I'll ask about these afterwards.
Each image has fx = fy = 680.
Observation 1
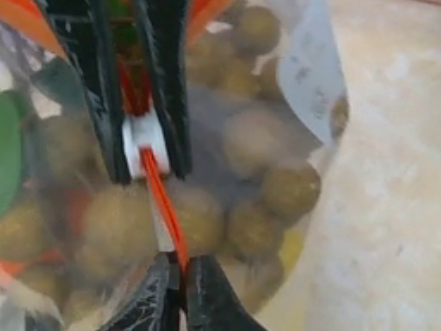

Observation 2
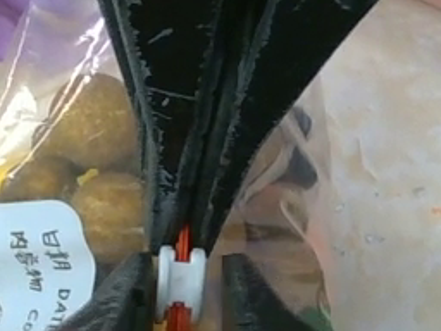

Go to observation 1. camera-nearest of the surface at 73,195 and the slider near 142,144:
slider near 142,144
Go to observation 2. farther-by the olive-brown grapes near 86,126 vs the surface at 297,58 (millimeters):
74
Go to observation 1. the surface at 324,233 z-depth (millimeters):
418
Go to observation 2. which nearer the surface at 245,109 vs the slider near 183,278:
surface at 245,109
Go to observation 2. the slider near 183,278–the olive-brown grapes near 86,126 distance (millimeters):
59
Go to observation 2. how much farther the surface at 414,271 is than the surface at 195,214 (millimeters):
236
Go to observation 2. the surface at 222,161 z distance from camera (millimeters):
120
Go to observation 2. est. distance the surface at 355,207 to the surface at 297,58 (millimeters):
285
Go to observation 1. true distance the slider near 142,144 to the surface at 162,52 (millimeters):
26
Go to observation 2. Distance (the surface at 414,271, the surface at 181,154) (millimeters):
282
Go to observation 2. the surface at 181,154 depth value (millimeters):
118
